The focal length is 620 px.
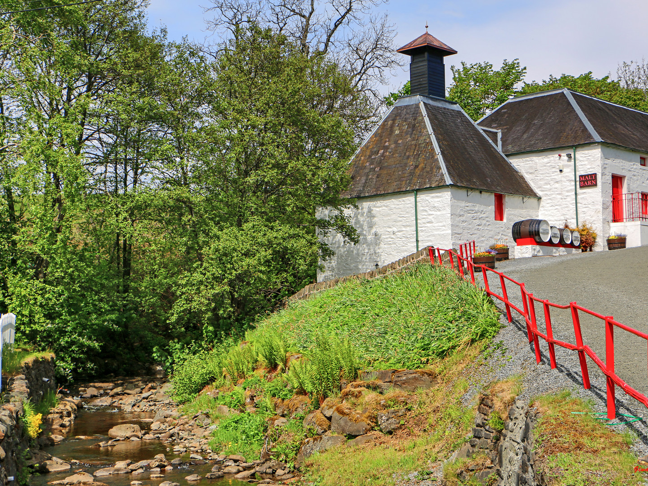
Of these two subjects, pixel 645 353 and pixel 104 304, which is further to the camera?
pixel 104 304

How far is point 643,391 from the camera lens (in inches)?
288

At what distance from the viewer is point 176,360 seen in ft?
69.0

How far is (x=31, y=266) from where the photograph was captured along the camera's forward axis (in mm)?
20303

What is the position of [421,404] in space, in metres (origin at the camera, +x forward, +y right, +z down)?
(10.93, 1.73, 2.85)

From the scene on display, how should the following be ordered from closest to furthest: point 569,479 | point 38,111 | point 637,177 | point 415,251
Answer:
point 569,479 → point 38,111 → point 415,251 → point 637,177

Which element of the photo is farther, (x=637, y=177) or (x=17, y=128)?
(x=637, y=177)

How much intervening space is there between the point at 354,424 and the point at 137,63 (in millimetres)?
18180

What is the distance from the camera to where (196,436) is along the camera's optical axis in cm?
1466

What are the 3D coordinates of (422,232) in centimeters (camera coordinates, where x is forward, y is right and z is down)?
(2369, 376, -39)

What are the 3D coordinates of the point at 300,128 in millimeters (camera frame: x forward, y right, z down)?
(23206, -874, -4291)

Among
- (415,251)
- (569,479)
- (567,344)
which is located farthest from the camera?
(415,251)

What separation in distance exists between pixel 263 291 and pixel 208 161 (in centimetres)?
512

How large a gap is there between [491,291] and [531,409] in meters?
4.97

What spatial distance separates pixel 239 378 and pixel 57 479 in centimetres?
644

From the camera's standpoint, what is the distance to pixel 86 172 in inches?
796

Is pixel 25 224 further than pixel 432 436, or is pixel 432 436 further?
pixel 25 224

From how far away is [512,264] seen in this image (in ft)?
69.7

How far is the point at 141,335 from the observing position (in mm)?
25035

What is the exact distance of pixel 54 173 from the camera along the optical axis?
888 inches

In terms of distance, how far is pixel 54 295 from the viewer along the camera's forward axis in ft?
64.1

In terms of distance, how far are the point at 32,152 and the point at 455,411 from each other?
1507 cm

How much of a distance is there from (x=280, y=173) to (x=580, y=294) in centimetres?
1170
